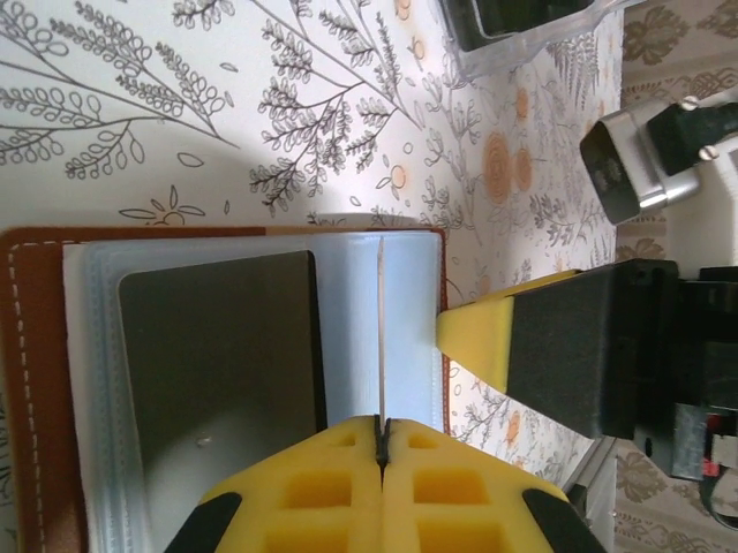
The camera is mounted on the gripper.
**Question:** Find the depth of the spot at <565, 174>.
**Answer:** 351 mm

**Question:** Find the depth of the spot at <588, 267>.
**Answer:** 427 mm

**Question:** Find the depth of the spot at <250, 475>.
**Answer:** 67 mm

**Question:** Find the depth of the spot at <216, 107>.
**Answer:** 112 mm

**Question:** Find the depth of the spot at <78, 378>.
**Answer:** 85 mm

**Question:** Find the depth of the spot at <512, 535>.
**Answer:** 56 mm

